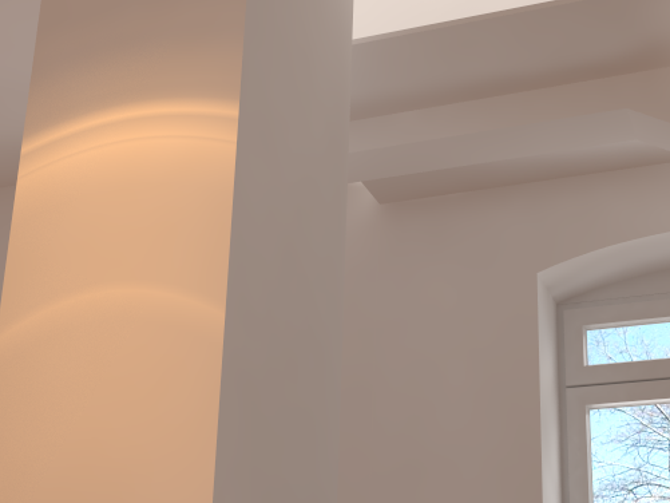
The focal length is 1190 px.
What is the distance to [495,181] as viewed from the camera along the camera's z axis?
186 inches

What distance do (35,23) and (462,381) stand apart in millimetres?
2082

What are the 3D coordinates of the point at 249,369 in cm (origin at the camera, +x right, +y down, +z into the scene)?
(-20, 28, 279)

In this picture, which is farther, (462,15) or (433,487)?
(462,15)

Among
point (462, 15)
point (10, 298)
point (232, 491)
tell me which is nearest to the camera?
point (232, 491)

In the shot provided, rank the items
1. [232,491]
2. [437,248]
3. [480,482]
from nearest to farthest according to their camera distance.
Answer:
[232,491] → [480,482] → [437,248]

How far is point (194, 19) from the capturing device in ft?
10.2

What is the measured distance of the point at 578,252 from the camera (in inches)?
178

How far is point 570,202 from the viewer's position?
15.2 feet

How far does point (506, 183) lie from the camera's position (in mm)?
4741

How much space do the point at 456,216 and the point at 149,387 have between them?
91.0 inches

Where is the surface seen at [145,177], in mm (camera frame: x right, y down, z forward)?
(-465, -180, 2960)

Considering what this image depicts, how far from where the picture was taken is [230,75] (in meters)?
2.98

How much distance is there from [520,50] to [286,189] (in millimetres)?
1149

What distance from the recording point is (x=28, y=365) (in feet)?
9.43

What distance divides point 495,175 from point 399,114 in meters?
0.61

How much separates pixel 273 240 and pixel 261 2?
627mm

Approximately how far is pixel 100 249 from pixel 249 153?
432mm

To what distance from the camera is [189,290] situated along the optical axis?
278 cm

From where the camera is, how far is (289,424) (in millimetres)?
2964

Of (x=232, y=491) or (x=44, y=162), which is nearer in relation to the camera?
(x=232, y=491)

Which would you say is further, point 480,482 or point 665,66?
point 480,482

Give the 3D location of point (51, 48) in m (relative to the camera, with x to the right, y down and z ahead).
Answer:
(-0.75, -0.54, 3.25)
